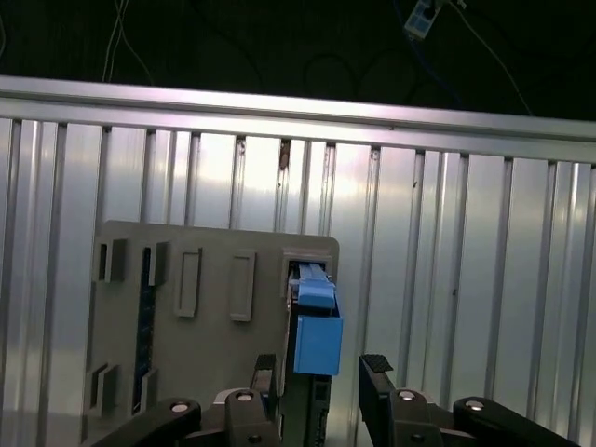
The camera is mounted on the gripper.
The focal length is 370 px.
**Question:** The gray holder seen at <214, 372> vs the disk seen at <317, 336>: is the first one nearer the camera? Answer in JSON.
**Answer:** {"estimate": false}

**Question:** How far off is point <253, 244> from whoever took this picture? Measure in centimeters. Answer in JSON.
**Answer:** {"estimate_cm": 31.9}

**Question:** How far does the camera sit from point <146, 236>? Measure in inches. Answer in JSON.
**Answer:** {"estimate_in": 12.6}

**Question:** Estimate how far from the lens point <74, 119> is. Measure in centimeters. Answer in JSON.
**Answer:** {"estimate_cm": 32.6}

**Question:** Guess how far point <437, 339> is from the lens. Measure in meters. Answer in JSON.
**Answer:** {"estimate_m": 0.331}

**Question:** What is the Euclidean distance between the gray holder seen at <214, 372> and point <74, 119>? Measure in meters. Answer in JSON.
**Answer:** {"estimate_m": 0.257}

